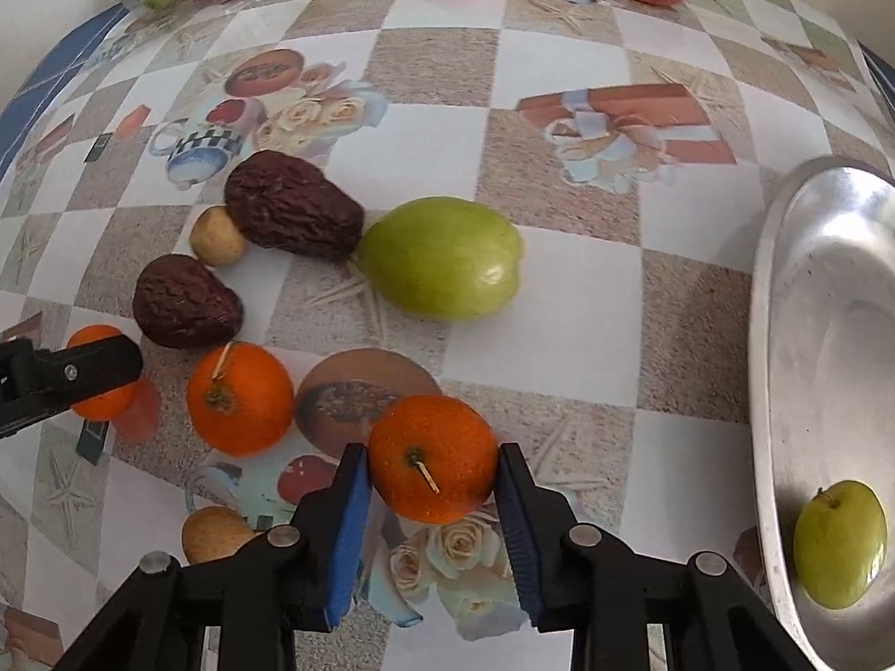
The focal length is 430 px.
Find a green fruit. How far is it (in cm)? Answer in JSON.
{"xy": [443, 256], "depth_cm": 11.9}
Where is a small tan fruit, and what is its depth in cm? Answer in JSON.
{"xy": [217, 241], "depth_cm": 14.5}
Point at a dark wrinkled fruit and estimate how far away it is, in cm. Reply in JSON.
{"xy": [182, 308], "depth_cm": 13.3}
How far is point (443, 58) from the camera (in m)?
0.182
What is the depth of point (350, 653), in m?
0.116
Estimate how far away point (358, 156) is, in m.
0.173
